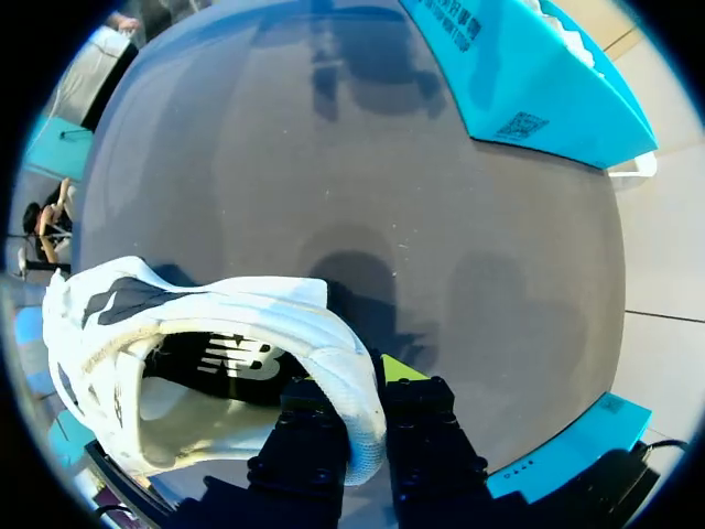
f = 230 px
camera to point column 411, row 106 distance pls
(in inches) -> Somewhere near 7.0 inches.
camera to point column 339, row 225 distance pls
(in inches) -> Somewhere near 6.8 inches.
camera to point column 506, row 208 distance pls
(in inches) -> Somewhere near 7.3 inches.
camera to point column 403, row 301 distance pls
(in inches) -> Somewhere near 7.0 inches.
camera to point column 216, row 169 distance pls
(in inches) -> Somewhere near 6.4 inches.
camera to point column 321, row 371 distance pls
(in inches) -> Somewhere near 2.8 inches.
